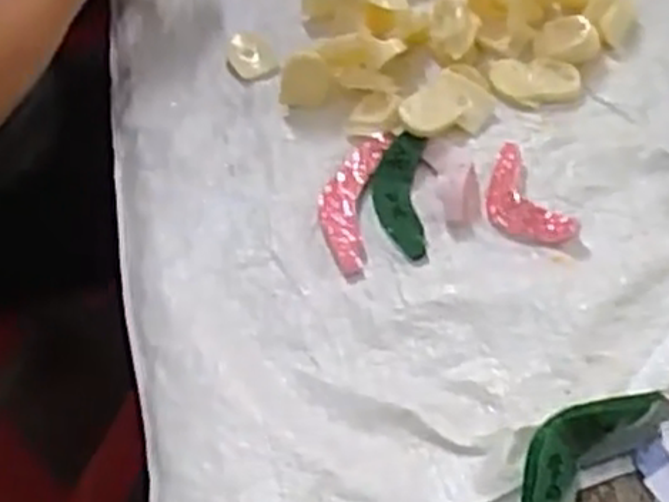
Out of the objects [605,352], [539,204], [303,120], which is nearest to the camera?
[605,352]

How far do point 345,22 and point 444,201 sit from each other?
0.674ft

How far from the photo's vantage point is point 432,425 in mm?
633

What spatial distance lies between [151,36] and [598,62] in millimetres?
407

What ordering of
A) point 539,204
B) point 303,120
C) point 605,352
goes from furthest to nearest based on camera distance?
point 303,120 → point 539,204 → point 605,352

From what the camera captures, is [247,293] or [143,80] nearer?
[247,293]

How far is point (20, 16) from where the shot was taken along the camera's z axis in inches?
30.74

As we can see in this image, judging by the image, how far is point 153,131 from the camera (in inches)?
33.03

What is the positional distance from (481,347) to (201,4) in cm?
47.4

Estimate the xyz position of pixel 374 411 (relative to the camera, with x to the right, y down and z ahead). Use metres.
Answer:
(0.027, 0.104, 0.644)

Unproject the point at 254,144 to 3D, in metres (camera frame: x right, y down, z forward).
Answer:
(-0.063, -0.088, 0.827)

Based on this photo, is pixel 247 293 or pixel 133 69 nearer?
pixel 247 293

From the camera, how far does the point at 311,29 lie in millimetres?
899

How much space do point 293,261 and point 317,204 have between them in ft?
0.17

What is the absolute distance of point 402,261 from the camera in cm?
72.2

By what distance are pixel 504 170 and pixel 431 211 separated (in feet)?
0.22

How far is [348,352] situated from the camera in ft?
2.23

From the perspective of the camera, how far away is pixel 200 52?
898 mm

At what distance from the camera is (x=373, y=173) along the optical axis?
2.515 ft

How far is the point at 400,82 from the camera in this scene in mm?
830

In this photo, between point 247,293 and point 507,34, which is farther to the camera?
point 507,34

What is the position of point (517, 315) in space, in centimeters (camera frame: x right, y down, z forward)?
(12.6, 4.5, 66.2)

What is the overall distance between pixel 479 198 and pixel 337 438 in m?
0.22
